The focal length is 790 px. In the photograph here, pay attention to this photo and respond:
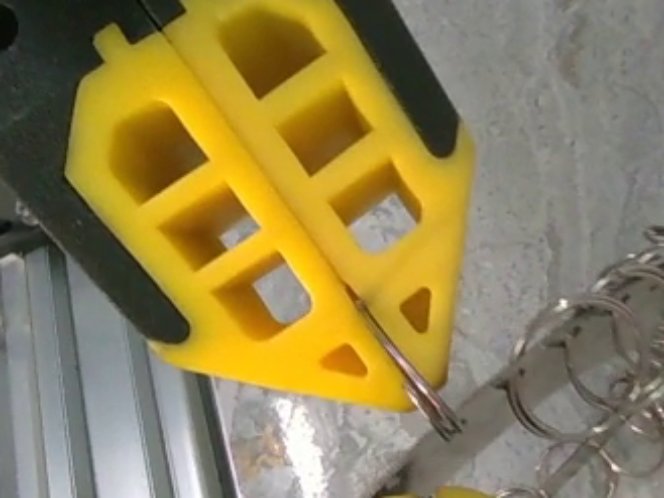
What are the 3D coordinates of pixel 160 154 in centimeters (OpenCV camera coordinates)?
(-2.3, -1.3, 10.9)

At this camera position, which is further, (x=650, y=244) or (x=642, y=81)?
(x=642, y=81)

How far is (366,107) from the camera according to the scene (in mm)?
102

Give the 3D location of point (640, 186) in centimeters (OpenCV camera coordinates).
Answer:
(10.6, -2.2, 26.1)

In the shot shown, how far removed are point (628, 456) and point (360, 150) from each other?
0.166 m

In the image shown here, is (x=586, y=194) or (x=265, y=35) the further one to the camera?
(x=586, y=194)

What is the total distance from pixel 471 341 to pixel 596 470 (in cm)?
5.8

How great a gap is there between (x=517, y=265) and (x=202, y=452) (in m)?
0.127

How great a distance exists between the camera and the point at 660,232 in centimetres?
25.1

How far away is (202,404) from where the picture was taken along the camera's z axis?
291 mm

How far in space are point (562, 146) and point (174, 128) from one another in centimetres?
20.2

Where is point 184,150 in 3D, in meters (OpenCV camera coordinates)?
(-0.020, -0.014, 0.111)

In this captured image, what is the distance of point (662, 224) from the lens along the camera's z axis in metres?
0.252

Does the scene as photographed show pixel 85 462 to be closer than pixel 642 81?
No

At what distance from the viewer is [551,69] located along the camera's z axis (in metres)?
0.295

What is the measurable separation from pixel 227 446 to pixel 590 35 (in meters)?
0.204

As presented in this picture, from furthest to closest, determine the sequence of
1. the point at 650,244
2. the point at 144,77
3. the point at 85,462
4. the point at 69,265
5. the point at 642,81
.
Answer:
the point at 69,265 → the point at 85,462 → the point at 642,81 → the point at 650,244 → the point at 144,77

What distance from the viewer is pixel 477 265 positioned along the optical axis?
27.1 centimetres

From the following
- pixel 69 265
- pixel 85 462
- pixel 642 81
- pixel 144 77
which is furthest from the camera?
pixel 69 265

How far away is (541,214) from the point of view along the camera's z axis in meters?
0.270

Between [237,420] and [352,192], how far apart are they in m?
0.190

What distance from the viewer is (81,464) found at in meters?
0.298

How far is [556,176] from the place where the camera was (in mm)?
274
